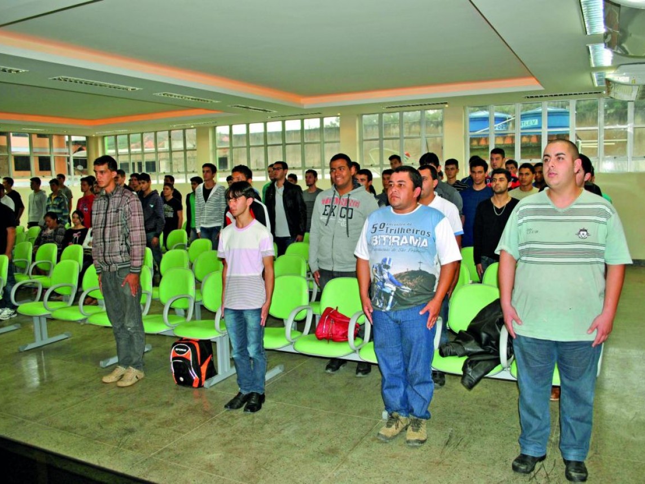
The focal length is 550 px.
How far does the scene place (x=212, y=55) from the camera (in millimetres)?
7681

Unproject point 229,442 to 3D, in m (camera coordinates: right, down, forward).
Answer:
(-0.55, 1.18, 3.28)

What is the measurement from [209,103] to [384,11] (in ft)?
19.5

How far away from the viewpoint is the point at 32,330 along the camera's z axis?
602cm

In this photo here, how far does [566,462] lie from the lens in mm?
2722

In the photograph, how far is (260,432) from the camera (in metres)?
3.39

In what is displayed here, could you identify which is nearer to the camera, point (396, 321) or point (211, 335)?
point (396, 321)

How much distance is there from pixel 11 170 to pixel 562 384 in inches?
684

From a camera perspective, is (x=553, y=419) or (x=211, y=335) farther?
(x=211, y=335)

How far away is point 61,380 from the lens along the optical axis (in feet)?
14.6

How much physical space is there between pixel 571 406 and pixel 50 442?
2974 mm

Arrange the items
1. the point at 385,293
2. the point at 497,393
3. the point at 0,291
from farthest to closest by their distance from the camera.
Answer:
1. the point at 0,291
2. the point at 497,393
3. the point at 385,293

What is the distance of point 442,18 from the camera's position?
601 centimetres

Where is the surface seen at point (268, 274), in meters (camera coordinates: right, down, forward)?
(-0.35, 0.21, 3.64)

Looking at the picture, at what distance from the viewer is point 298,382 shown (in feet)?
13.9

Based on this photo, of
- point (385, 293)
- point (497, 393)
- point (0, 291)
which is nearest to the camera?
point (385, 293)

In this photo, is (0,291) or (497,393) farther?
(0,291)

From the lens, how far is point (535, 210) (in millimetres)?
2635

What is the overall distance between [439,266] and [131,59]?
6508mm

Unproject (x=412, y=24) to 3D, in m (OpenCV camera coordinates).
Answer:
(1.01, -2.44, 6.18)

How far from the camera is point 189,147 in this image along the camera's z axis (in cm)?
1658

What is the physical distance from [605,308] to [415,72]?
711 centimetres

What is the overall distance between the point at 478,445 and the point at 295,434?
1070mm
